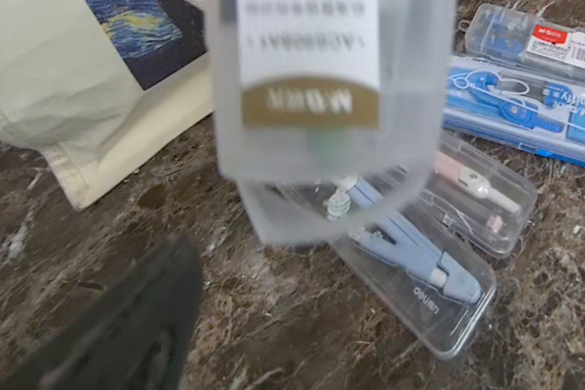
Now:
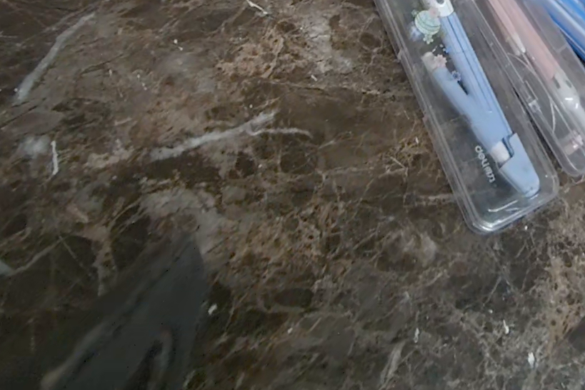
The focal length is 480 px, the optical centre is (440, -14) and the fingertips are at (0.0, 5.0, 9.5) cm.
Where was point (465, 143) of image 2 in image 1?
[408, 289]
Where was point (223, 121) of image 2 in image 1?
out of view
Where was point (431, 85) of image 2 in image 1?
[364, 255]
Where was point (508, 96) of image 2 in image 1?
[429, 221]
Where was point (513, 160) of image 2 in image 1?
[451, 278]
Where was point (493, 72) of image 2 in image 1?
[411, 208]
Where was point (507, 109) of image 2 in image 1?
[432, 234]
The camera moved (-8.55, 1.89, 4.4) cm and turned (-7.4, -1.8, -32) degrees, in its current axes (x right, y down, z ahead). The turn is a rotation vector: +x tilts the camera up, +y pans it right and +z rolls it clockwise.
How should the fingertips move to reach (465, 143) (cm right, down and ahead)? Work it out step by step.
In image 1: (408, 289)
Lens distortion: small
Without the rotation = (408, 289) rotated by (7.4, 1.8, 32) degrees = (295, 157)
Disparity in x = 295 - 465 = -170 px
Pixels from centre = 295 - 440 = -145 px
Depth = (focal length * move right - pixels from centre * move ahead) / disparity = (480 * (-8.55) - (-145) * 4.4) / (-170) = (-4104 - (-638)) / (-170) = -3466 / (-170) = 20.4 cm
Right of the camera ~ 1.1 cm
Down from the camera ~ 6.3 cm
From the fingertips = (right, down, depth) - fingertips = (1.1, 6.3, 20.4) - (0.0, 5.0, 9.5) = (1.1, 1.3, 10.9) cm
Would closing now pinch that exact spot? no
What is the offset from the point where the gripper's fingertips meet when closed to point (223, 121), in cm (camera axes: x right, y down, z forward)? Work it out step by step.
In image 1: out of view, so can't triangulate
Depth ~ 20.3 cm
Right of the camera ~ -9.2 cm
Down from the camera ~ 5.3 cm
From the fingertips = (right, down, depth) - fingertips = (-9.2, 5.3, 20.3) - (0.0, 5.0, 9.5) = (-9.2, 0.3, 10.8) cm
Would closing now pinch that exact spot? no
